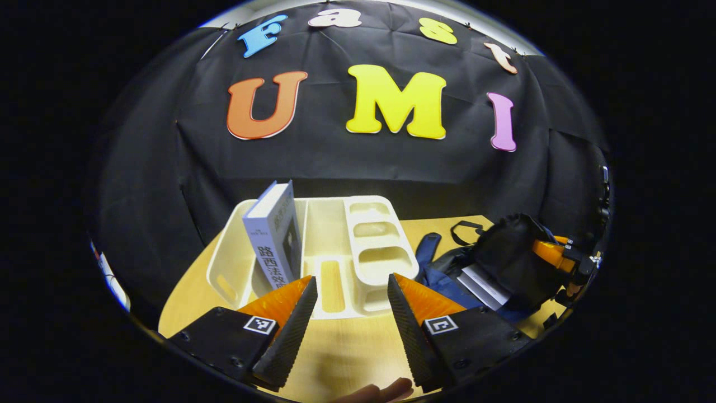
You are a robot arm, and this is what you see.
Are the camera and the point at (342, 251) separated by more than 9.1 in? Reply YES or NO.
YES
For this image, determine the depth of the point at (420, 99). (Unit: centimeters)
47.3 cm
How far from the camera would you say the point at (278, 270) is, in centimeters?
21.3 cm
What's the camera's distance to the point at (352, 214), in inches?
14.3 in
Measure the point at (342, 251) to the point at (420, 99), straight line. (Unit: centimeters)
59.8 cm
